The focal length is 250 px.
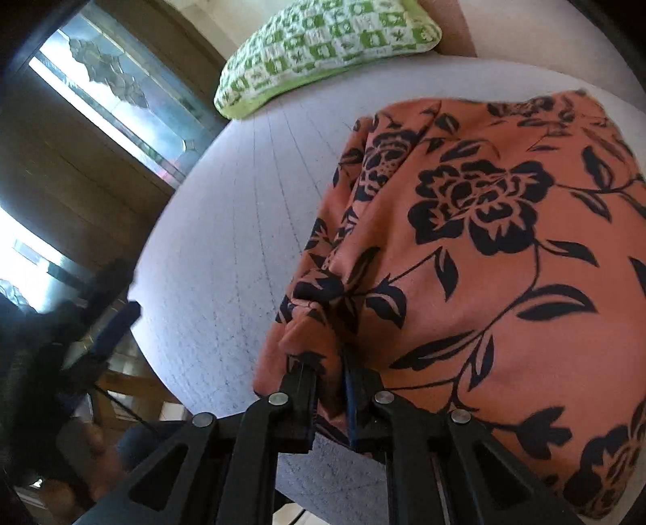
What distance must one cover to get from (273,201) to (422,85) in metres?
0.281

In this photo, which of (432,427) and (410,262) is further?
(410,262)

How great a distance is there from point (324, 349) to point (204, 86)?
1.156 m

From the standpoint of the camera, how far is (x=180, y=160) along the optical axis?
0.785 m

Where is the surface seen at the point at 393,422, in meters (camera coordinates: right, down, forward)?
(0.020, 0.042, 0.064)

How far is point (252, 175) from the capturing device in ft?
1.000

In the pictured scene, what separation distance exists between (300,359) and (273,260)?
127mm

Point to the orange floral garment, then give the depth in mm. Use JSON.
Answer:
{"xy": [484, 250], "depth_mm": 99}

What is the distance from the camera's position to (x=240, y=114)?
1.527 feet

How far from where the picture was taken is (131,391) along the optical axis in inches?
21.41

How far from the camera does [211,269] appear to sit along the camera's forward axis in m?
0.249

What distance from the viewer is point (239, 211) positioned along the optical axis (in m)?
0.275

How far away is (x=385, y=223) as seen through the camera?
0.423 feet

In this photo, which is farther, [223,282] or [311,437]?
[223,282]

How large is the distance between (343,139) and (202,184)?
28.8 centimetres

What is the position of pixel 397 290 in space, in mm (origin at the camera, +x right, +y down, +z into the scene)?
(34, 4, 115)

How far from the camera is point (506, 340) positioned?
3.22 inches

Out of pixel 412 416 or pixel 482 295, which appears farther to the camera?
pixel 482 295
